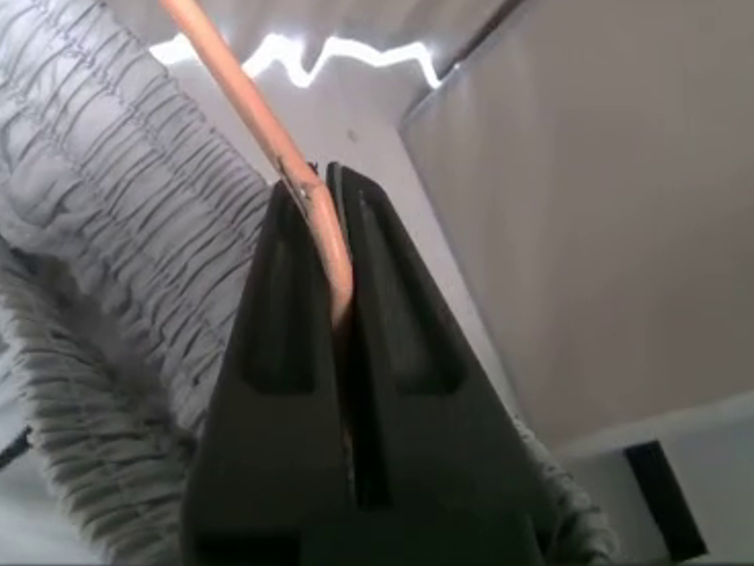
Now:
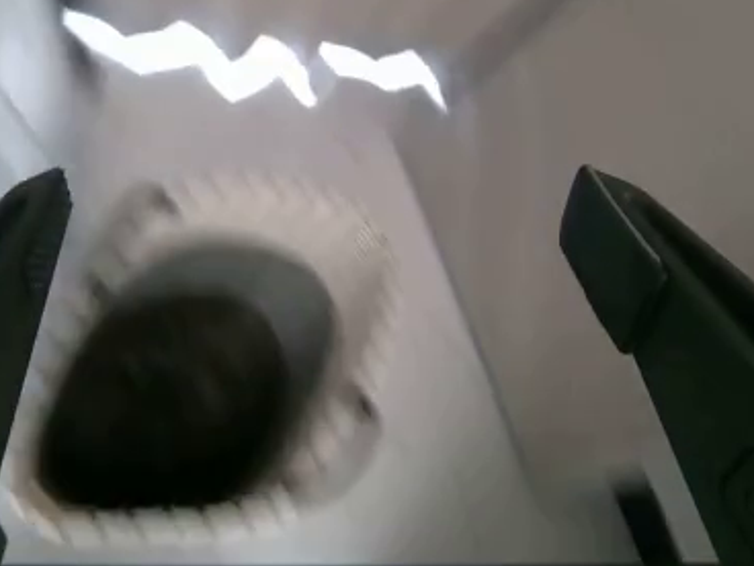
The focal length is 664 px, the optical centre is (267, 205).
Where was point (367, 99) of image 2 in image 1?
[370, 83]
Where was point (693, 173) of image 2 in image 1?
[690, 145]
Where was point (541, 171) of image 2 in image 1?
[543, 148]
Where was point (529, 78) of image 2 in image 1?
[528, 57]
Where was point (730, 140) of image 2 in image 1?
[725, 112]
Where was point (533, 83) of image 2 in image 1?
[532, 61]
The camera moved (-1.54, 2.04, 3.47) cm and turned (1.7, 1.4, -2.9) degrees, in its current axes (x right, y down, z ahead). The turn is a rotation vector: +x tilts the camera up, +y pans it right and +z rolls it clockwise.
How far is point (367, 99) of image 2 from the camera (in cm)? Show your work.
In image 1: (370, 83)
Lens distortion: small
Corrected for the turn = (370, 83) rotated by (-1.7, -1.4, 2.9) degrees = (358, 109)
Disparity in y = 109 - 99 = 10 px
Pixels from centre = 109 - 205 = -96 px
Depth = (focal length × move down - pixels from centre × move ahead) / disparity = (664 × 2.04 - (-96) × 3.47) / 10 = (1354.56 - (-333.12)) / 10 = 1687.68 / 10 = 168.8 cm
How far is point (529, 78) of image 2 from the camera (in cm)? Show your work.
In image 1: (528, 57)
Lens distortion: small
Corrected for the turn = (528, 57) rotated by (-1.7, -1.4, 2.9) degrees = (515, 92)
Disparity in x = 515 - 529 = -14 px
Pixels from centre = 515 - 267 = 248 px
Depth = (focal length × move right - pixels from centre × move ahead) / disparity = (664 × (-1.54) - 248 × 3.47) / (-14) = (-1022.56 - 860.56) / (-14) = -1883.12 / (-14) = 134.5 cm
